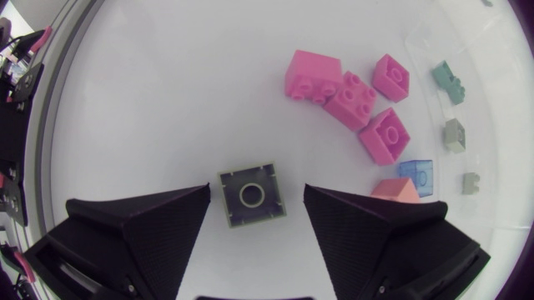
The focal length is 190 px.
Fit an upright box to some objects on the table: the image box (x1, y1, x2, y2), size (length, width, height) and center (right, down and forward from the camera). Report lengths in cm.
pink toy brick: [285, 50, 343, 104], [3.3, 2.5, 3.0], [2.9, -4.6, 12.1] cm
pink toy brick: [359, 108, 411, 166], [4.0, 3.6, 2.3], [9.1, -0.9, 12.8] cm

